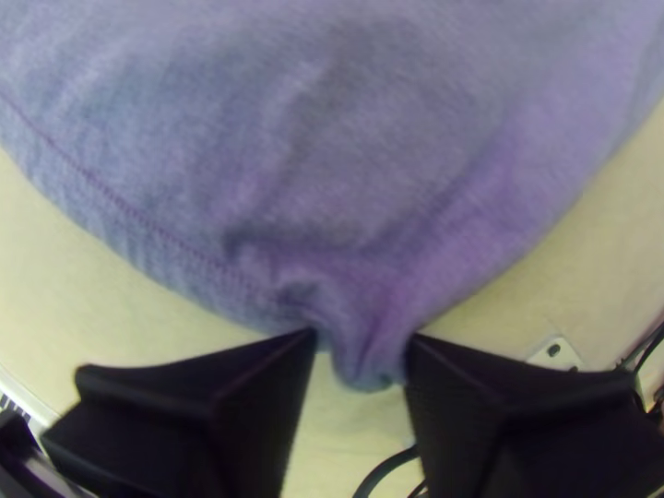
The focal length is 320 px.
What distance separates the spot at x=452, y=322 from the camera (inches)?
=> Somewhere near 4.7 in.
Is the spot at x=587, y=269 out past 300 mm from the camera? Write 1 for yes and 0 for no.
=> 0
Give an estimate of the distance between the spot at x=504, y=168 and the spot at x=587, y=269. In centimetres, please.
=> I'd say 7.4 cm.
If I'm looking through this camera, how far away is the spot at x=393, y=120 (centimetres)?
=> 8.1 cm.
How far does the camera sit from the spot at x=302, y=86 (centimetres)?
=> About 7.5 cm.
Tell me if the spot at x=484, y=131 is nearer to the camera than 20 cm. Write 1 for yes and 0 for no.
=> 1
